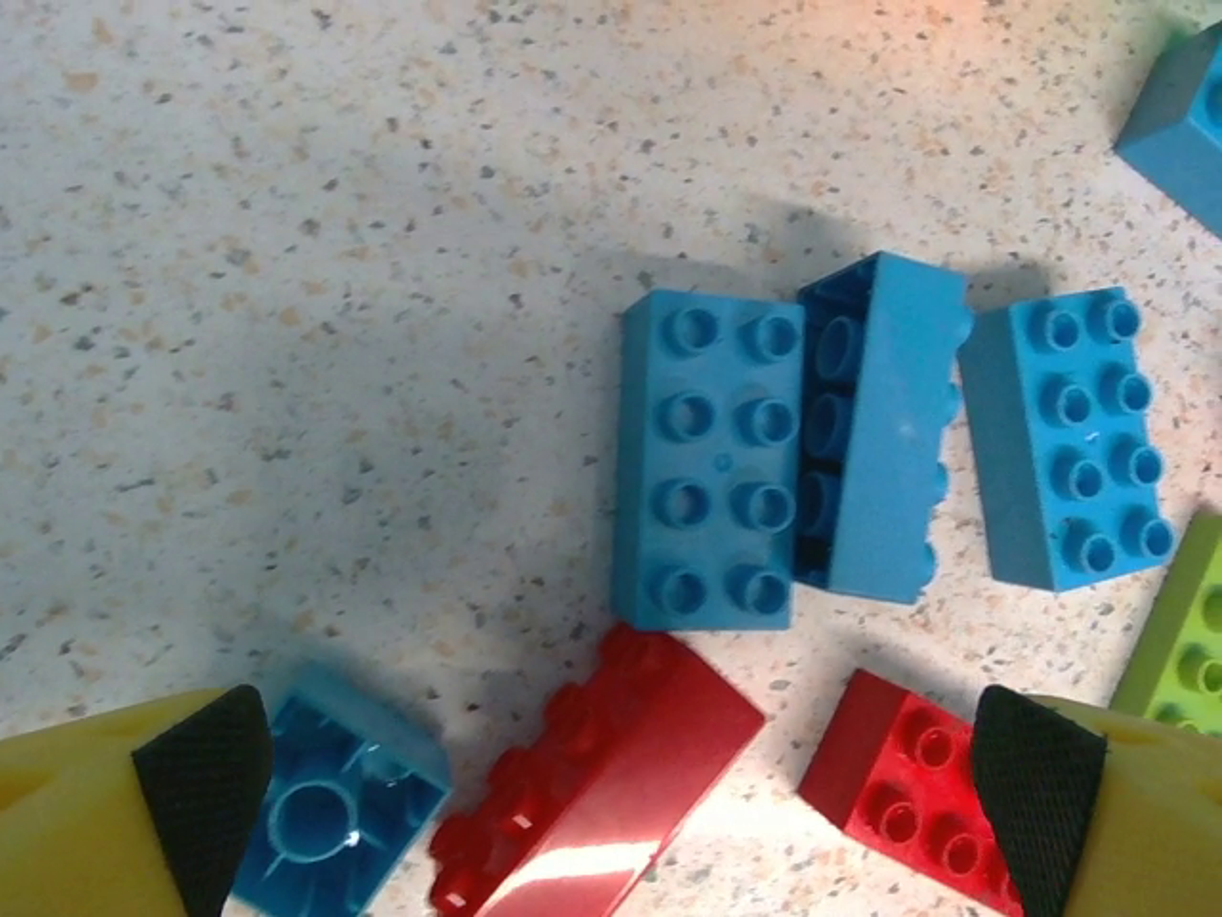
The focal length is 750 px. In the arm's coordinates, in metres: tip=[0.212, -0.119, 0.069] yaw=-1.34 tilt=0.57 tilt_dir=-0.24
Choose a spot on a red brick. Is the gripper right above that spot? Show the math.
Red brick: at (602, 784)
Where the gripper would land: (541, 634)
Error right in the image ≈ 0.005 m
Error up in the image ≈ -0.019 m
Image right, in the arm's axes = (cos(yaw), sin(yaw)) = (cos(-1.34), sin(-1.34)) = (0.229, -0.973)
Image up, in the arm's axes = (-sin(yaw), cos(yaw)) = (0.973, 0.229)
Move = error right · image right + error up · image up = 0.005 · (0.229, -0.973) + (-0.019) · (0.973, 0.229) = (-0.017, -0.009) m
Goal = tip + move = (0.212, -0.119) + (-0.017, -0.009) = (0.195, -0.128) m
Length of the move = √((-0.017)² + (-0.009)²) = 0.019 m
Lined up (within 0.02 m)? 0.019 < 0.02, so yes
